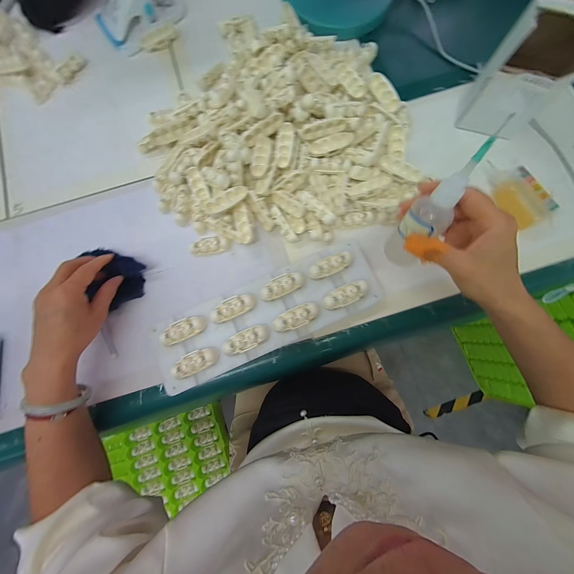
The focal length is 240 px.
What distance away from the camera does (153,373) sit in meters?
0.334

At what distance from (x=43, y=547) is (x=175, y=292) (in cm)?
29.0

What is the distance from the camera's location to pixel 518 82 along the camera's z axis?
0.317m

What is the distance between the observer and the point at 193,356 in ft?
1.047

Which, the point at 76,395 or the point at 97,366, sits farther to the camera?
the point at 97,366

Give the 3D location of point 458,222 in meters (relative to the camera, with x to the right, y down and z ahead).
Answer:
(0.173, -0.065, 0.246)

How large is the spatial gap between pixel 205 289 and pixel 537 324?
378mm

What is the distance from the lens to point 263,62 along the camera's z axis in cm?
39.2

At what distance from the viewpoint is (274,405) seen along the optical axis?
409 millimetres

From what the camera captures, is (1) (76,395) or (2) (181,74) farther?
(2) (181,74)

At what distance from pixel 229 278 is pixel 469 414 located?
4.289 feet

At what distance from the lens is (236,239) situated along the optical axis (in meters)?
0.361

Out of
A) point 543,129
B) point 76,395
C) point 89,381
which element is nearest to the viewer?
point 76,395

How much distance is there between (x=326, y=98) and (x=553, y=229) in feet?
1.251

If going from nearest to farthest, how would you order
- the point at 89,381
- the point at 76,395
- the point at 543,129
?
the point at 76,395
the point at 89,381
the point at 543,129

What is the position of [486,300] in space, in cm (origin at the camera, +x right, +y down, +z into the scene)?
(18.7, 1.3, 22.9)

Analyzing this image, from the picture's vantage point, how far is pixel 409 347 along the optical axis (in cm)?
119.2

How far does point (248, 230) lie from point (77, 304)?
0.221m

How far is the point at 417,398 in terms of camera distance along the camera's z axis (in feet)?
3.600

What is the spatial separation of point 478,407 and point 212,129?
142.9 centimetres

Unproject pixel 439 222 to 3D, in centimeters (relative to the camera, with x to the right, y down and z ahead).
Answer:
(13.8, -5.9, 22.1)

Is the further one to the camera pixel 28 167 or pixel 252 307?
pixel 28 167

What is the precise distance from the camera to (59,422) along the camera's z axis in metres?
0.270
